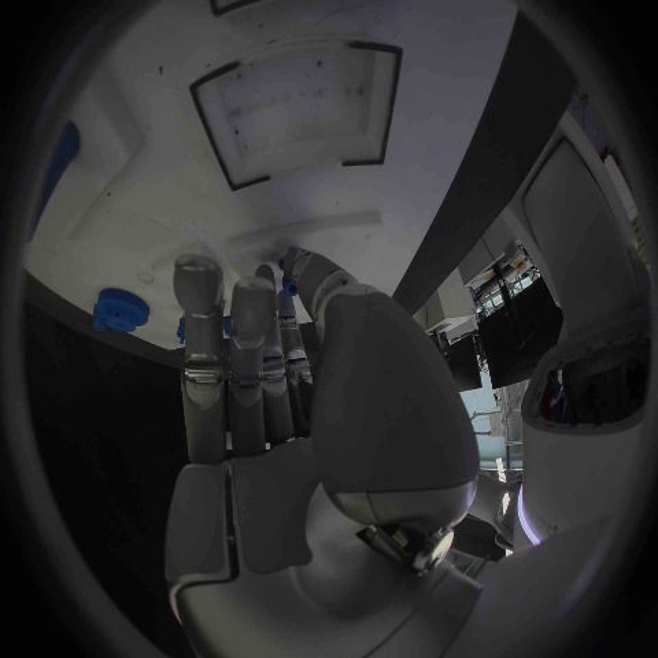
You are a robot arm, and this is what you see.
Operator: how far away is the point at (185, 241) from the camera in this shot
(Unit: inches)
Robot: 3.9 in.
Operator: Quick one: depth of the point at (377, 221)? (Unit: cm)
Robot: 11.5 cm.
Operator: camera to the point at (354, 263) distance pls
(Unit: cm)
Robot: 15.3 cm.
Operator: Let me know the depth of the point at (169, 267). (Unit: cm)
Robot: 10.8 cm.
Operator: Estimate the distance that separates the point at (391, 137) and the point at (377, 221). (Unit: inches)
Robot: 1.9 in.
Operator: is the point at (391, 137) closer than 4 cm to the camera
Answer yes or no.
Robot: No.
